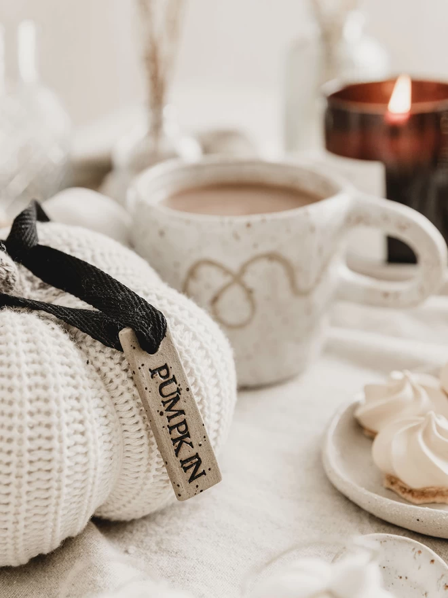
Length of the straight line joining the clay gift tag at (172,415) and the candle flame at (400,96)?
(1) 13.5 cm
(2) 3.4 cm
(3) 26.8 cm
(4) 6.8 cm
(3) 26.8 cm

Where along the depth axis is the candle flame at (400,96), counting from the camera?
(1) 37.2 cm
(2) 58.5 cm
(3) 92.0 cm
(2) 58.5 cm

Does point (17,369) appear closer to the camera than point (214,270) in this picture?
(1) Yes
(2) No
(1) Yes

